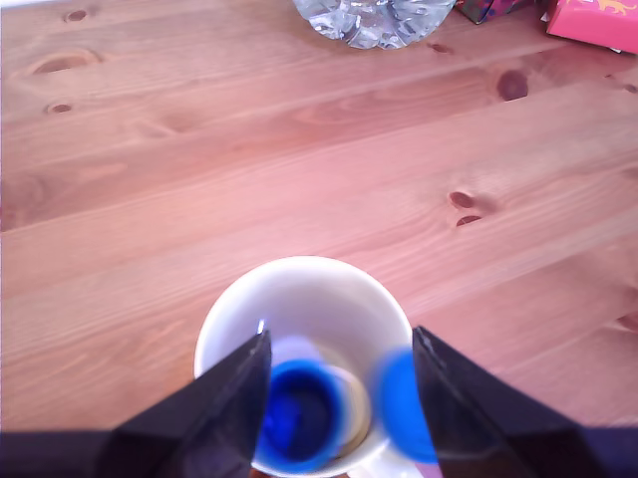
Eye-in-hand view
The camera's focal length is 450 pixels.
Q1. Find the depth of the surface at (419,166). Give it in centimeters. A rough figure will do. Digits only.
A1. 33

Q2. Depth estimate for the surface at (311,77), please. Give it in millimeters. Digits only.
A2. 369

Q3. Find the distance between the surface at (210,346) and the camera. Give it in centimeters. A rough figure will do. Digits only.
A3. 17

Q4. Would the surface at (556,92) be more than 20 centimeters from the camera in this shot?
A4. yes

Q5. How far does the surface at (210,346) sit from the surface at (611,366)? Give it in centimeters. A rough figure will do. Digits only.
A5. 23

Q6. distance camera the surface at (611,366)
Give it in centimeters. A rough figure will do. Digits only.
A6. 26

